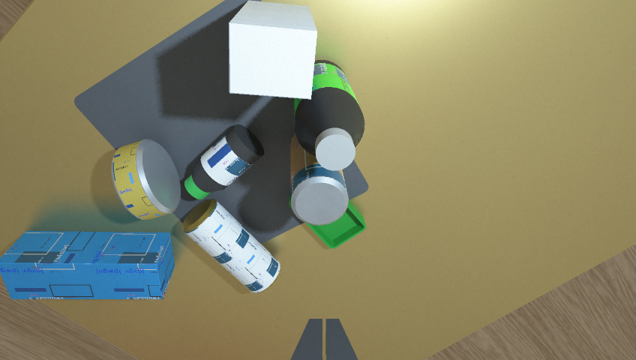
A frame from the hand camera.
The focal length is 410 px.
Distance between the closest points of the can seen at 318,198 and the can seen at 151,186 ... 14cm
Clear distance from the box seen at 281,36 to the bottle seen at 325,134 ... 1cm
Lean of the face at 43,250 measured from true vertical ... 0°
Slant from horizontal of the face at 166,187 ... 90°
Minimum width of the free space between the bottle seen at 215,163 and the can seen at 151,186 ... 1cm
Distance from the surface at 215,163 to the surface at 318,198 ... 14cm
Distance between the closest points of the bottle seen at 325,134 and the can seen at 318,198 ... 1cm
